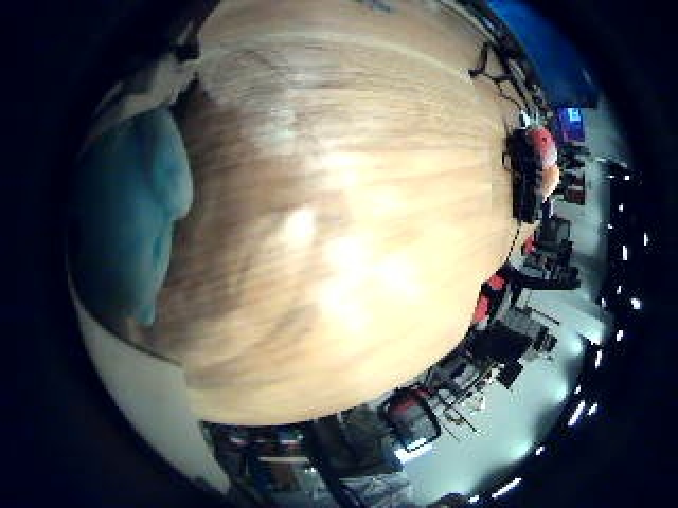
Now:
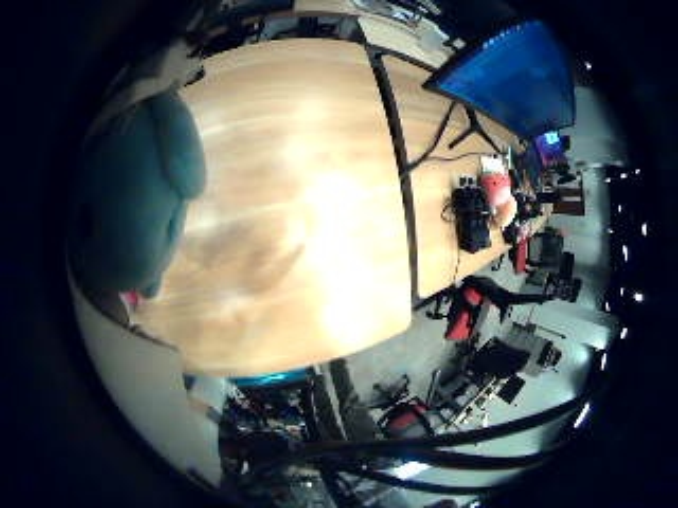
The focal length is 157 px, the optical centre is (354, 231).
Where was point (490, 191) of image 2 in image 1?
[539, 148]
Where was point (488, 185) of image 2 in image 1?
[538, 139]
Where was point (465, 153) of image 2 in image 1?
[508, 96]
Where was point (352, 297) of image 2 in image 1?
[382, 325]
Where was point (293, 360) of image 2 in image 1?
[267, 415]
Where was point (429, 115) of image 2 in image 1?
[466, 37]
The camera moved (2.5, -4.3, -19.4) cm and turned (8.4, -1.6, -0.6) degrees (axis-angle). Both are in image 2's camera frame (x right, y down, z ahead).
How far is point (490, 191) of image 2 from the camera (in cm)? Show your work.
Same point in image 1: (539, 148)
Lens distortion: too large to triangulate
Depth by eye ≈ 40.3 cm
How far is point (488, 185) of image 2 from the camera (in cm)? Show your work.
Same point in image 1: (538, 139)
Lens distortion: too large to triangulate
Depth by eye ≈ 40.5 cm
